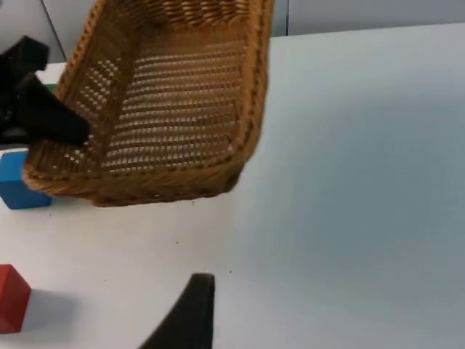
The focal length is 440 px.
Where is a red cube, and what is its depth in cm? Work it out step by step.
Location: (15, 290)
Opposite edges: (15, 270), (15, 331)
Size in pixels = 331 − 270 = 61 px
True size ≈ 6.1 cm
Depth = focal length × true size ÷ size in pixels = 440 × 6.1 ÷ 61 = 44.0 cm
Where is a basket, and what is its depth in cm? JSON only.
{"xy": [165, 76], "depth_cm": 50.3}
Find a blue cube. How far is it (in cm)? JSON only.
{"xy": [17, 195], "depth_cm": 54.1}
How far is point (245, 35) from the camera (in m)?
0.517
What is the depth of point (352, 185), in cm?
54.8
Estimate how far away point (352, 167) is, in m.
0.567
